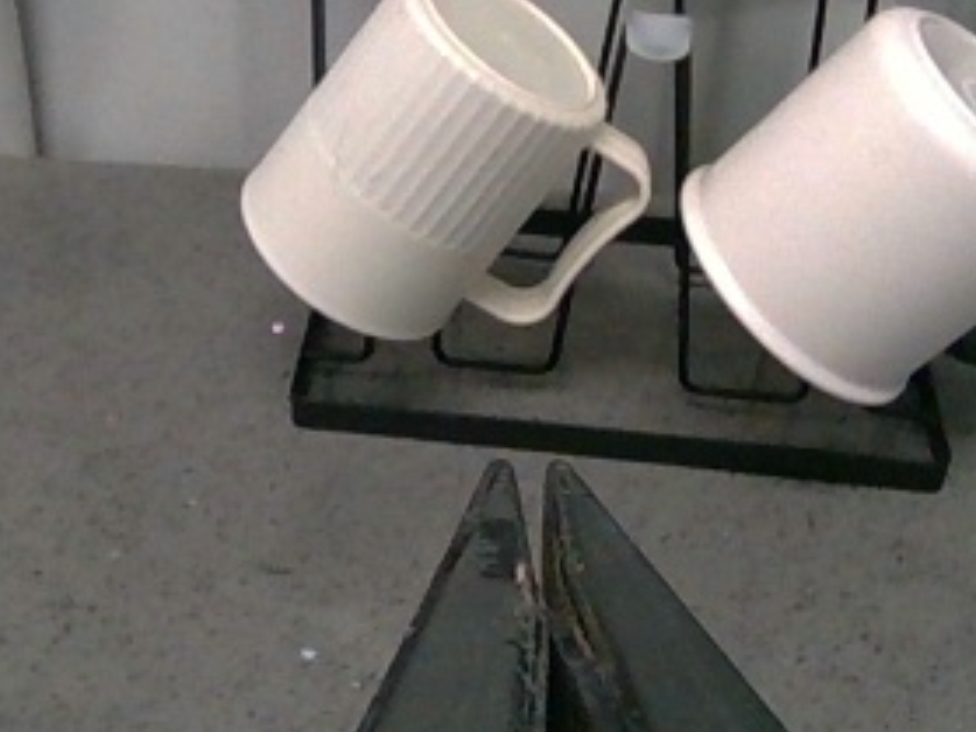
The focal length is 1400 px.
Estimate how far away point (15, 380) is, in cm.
51.2
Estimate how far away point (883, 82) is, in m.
0.387
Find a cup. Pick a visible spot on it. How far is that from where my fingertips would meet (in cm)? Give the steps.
Where the fingertips would meet: pixel (489, 498), depth ≈ 10.0 cm
Cup: pixel (460, 99), depth ≈ 39.7 cm
Ahead = object depth - fingertip depth = 39.7 - 10.0 = 29.7 cm
Right of the fingertips ≈ 1.5 cm
Down from the fingertips ≈ -4.7 cm
Total distance = √(ahead² + right² + down²) = √(29.7² + 1.5² + (-4.7)²) = 30.1 cm
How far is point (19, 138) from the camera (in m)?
0.640
